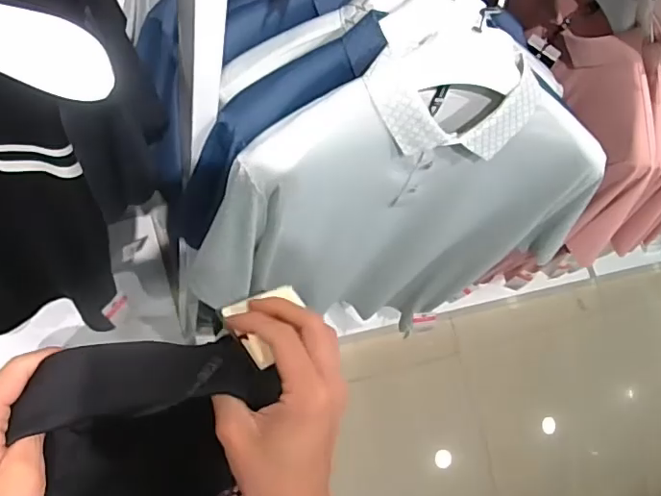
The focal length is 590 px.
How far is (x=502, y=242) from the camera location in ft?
2.752

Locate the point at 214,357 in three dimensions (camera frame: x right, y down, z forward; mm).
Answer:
(-67, 63, 329)

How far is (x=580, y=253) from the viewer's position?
927mm

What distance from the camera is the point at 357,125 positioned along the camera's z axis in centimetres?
55.4

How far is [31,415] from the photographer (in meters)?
0.260

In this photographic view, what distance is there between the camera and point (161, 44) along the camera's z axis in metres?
0.608

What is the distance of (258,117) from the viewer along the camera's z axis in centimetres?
55.3

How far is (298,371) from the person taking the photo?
1.039ft

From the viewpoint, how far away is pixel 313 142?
0.540m

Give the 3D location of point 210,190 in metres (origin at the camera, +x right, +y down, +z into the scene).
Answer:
(-0.121, -0.060, 0.604)

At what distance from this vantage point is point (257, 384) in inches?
13.86

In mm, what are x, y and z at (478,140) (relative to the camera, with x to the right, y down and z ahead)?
(160, -116, 604)
